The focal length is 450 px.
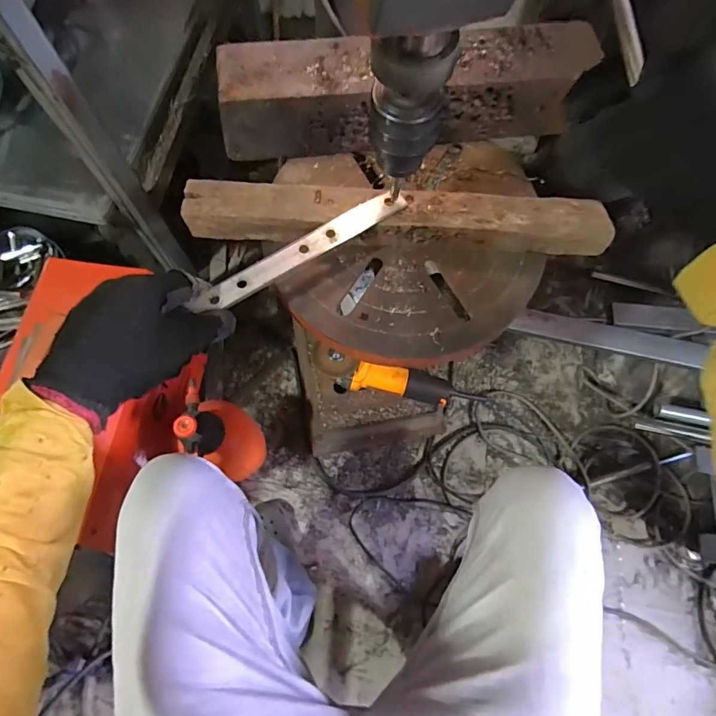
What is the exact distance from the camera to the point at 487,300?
47.6 centimetres

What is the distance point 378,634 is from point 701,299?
867mm

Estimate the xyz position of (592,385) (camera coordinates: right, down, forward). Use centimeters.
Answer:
(55.9, 6.5, 108.3)

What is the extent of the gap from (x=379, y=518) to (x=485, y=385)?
39.2 centimetres

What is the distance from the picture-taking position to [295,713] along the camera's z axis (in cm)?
41.4

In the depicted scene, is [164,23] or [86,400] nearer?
[86,400]

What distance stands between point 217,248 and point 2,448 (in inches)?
37.31

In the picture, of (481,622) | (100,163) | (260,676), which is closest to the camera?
(260,676)

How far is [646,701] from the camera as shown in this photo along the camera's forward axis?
91.1 cm

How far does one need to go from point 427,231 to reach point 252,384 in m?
0.700

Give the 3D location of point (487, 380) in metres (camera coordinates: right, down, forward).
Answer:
(0.308, 0.053, 1.081)

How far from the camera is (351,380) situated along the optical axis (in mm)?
884

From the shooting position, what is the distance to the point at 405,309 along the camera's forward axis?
1.552 ft

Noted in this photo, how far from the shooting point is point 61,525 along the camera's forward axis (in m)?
0.319

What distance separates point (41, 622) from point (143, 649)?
0.487 feet

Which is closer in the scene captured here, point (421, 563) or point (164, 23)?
point (421, 563)

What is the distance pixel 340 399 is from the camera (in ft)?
3.093

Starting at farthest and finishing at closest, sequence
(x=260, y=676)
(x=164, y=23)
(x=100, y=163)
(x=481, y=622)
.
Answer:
1. (x=164, y=23)
2. (x=100, y=163)
3. (x=481, y=622)
4. (x=260, y=676)

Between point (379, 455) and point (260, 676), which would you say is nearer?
point (260, 676)

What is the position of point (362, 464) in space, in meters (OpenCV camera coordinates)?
(0.010, 0.233, 0.996)

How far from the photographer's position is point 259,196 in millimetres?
465

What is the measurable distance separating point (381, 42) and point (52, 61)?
0.458 m

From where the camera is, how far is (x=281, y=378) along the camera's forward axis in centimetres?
107.5
